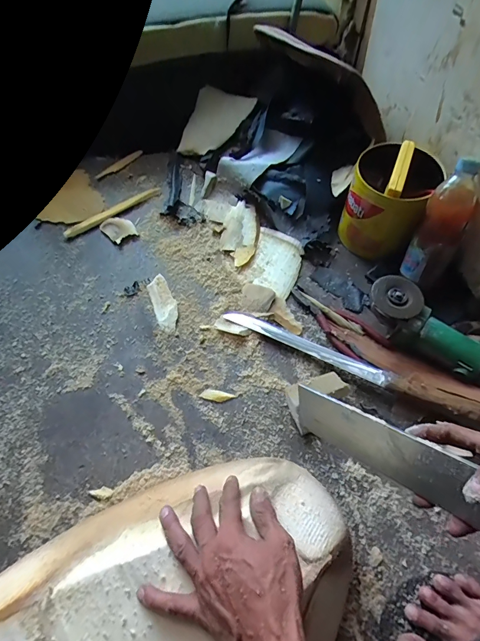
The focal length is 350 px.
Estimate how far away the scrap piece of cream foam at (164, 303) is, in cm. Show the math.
Edges: (155, 276), (173, 332)
Real size ~ 11.1 cm
Size in pixels = sqrt((173 - 155)**2 + (332 - 276)**2) = 59 px
Depth = focal length * real size / size in pixels = 350 * 11.1 / 59 = 65.8 cm
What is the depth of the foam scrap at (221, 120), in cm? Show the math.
Edges: (212, 86), (184, 155)
Real size ~ 18.8 cm
Size in pixels = sqrt((212 - 184)**2 + (155 - 86)**2) = 74 px
Depth = focal length * real size / size in pixels = 350 * 18.8 / 74 = 88.9 cm
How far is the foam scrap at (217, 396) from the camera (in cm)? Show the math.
Edges: (200, 393), (233, 399)
Real size ~ 5.5 cm
Size in pixels = sqrt((233 - 200)**2 + (399 - 393)**2) = 34 px
Depth = focal length * real size / size in pixels = 350 * 5.5 / 34 = 56.6 cm
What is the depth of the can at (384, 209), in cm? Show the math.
Edges: (413, 143), (349, 251)
Real size ~ 24.1 cm
Size in pixels = sqrt((413 - 349)**2 + (251 - 143)**2) = 126 px
Depth = focal length * real size / size in pixels = 350 * 24.1 / 126 = 66.9 cm
